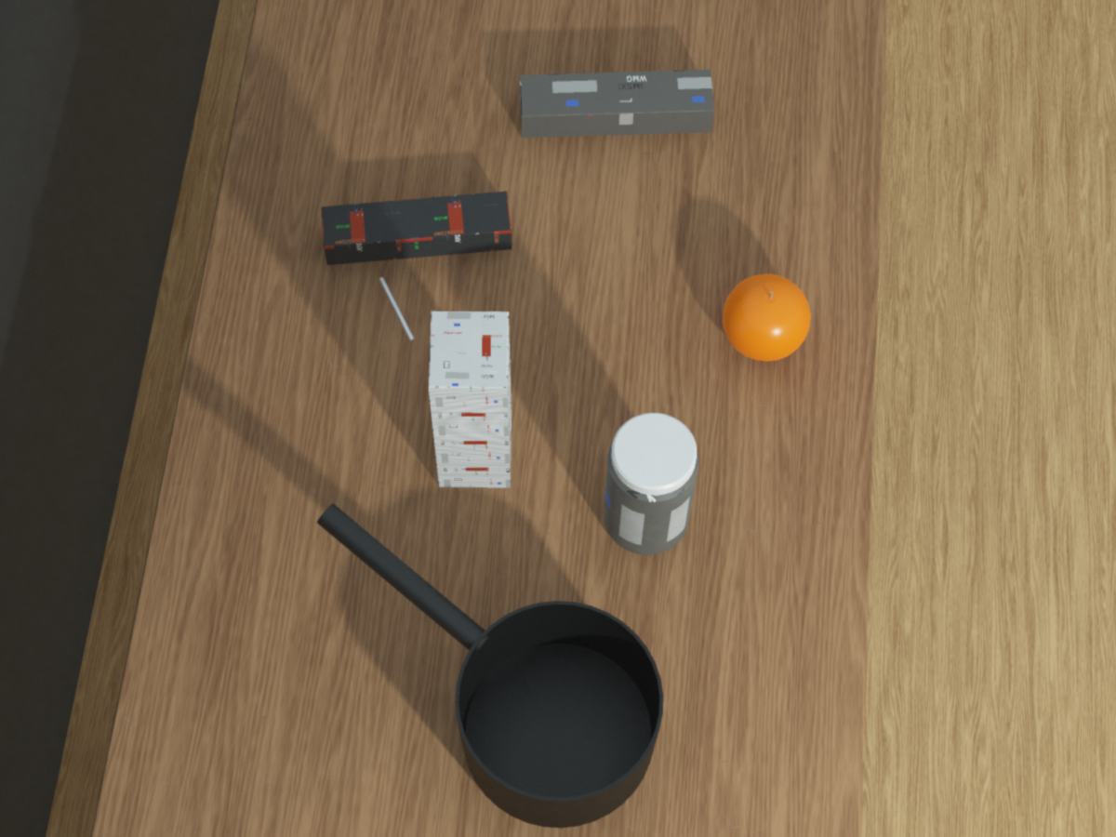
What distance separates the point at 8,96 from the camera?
1998 mm

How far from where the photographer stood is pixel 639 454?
1.687 meters

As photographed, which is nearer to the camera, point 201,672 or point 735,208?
point 201,672

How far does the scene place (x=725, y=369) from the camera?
1.886 metres

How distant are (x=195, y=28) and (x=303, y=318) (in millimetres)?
1007

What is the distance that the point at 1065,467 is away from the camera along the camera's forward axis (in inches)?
102.36

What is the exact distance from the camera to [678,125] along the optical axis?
78.16 inches

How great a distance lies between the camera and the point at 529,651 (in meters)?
1.760

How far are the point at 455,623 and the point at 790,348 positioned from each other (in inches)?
16.42

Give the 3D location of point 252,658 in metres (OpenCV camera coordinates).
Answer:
(-0.266, 0.209, 1.759)

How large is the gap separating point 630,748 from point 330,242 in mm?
554

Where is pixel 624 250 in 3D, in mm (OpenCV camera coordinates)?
(64, -161, 1940)

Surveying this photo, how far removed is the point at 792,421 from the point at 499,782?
46.1 cm

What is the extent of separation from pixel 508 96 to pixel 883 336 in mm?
847

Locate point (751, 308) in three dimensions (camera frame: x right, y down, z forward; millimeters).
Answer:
(176, -100, 1834)

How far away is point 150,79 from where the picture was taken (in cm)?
255.0

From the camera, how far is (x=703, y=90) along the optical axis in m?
1.975

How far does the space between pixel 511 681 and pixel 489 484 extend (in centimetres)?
18.5

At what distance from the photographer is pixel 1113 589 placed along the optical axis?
2528mm

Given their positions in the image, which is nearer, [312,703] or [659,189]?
[312,703]
